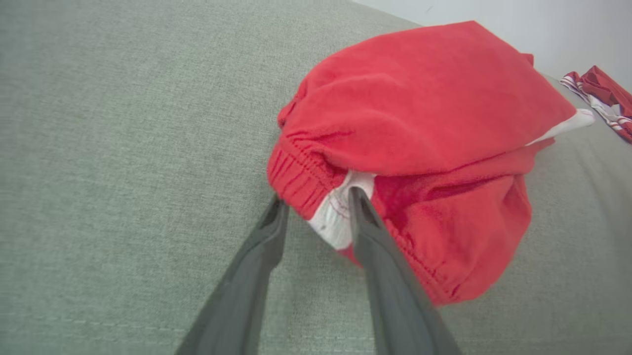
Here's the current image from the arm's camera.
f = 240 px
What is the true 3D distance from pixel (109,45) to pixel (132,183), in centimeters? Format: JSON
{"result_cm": 12.1}
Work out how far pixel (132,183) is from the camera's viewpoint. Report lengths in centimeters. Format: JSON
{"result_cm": 12.6}
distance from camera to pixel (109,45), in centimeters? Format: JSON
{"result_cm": 16.4}
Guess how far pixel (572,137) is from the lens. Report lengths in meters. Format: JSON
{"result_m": 0.273}
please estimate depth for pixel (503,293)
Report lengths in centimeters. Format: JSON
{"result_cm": 15.9}
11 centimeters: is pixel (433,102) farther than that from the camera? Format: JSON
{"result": true}
